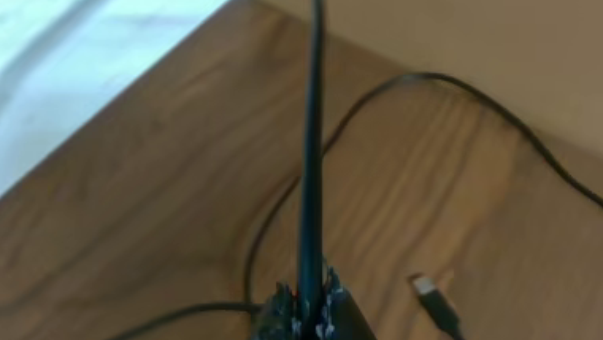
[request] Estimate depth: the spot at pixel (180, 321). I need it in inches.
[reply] 14.5 inches
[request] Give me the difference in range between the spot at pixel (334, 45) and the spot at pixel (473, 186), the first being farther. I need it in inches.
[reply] 3.9 inches
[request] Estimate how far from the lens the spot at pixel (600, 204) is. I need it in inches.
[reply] 15.8 inches
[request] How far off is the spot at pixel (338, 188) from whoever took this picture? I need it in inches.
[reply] 16.7 inches
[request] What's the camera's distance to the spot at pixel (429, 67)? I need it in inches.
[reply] 18.8 inches
